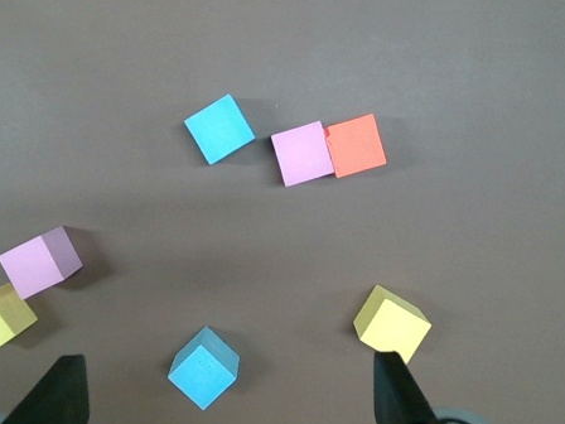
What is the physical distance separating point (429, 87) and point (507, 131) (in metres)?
0.11

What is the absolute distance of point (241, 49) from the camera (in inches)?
23.46

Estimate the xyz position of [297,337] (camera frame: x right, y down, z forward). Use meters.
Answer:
(0.018, 0.163, 0.650)

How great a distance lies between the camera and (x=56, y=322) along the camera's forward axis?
646mm

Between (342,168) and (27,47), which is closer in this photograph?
(342,168)

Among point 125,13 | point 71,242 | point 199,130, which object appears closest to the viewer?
point 199,130

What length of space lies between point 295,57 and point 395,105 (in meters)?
0.14

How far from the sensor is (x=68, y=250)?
24.18 inches

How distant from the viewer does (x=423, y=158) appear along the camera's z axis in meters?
0.62

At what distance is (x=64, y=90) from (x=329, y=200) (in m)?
0.36

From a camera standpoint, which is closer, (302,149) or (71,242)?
(302,149)

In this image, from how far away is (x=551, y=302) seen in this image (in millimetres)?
643

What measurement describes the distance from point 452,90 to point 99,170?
1.501 feet

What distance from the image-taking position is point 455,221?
62.8cm

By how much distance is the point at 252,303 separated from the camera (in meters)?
0.64

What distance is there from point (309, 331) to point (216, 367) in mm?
131

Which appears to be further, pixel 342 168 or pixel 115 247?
pixel 115 247

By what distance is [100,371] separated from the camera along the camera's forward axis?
0.66 metres

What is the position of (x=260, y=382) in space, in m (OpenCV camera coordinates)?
(-0.030, 0.225, 0.659)

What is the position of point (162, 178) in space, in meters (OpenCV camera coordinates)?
(-0.155, -0.043, 0.619)

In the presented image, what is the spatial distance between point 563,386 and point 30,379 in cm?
70.5

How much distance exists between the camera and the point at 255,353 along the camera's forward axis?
65.3 centimetres

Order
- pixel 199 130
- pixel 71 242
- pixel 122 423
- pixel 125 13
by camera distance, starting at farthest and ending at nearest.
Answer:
1. pixel 122 423
2. pixel 71 242
3. pixel 125 13
4. pixel 199 130
